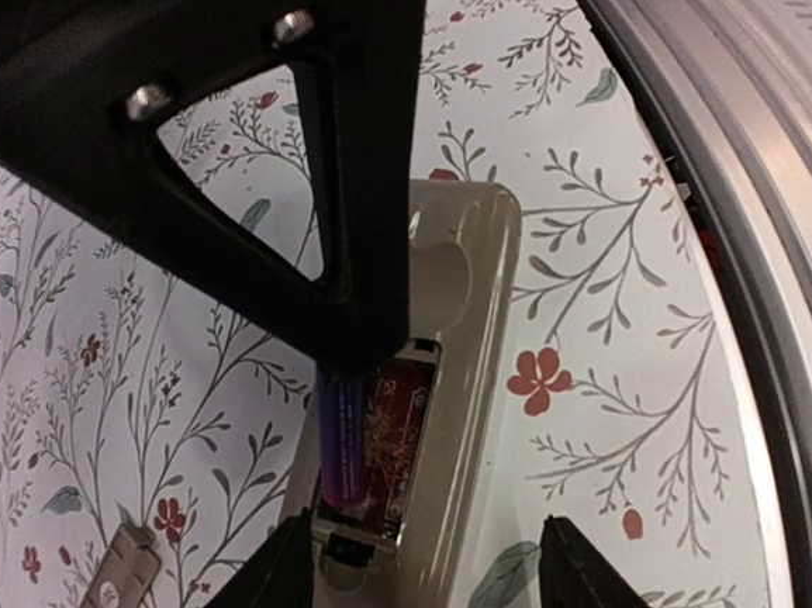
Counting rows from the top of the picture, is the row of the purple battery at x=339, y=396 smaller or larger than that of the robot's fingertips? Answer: smaller
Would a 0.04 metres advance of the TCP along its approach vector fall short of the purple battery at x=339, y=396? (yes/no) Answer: no
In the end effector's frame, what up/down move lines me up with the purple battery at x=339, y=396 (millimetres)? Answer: 28 up
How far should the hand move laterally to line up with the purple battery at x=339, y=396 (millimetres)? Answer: 18 left
